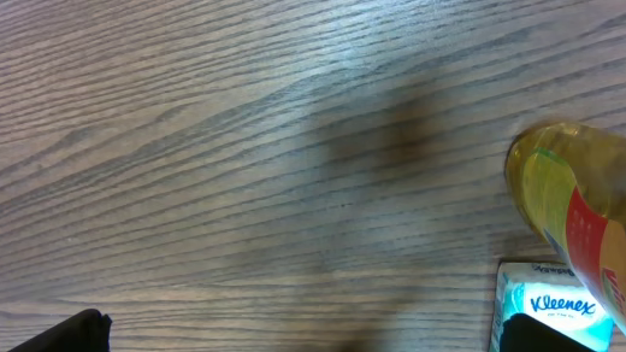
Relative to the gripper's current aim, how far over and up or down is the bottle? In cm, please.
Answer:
Right by 8.9 cm, then up by 2.0 cm.
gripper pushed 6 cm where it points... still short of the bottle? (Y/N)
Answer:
N.
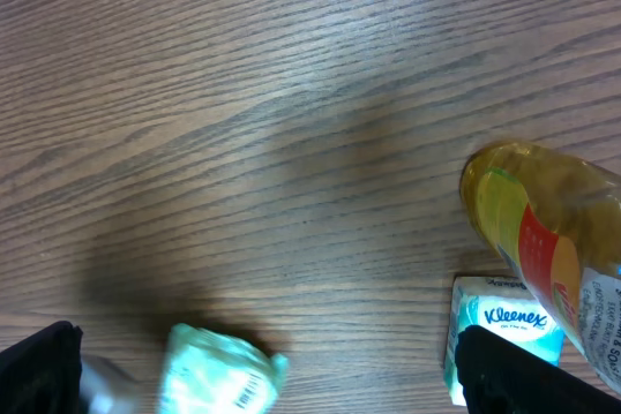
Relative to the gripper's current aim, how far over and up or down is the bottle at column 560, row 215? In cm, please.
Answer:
Right by 9.0 cm, then up by 2.0 cm.
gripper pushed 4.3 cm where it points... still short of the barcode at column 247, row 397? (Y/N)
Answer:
Y.
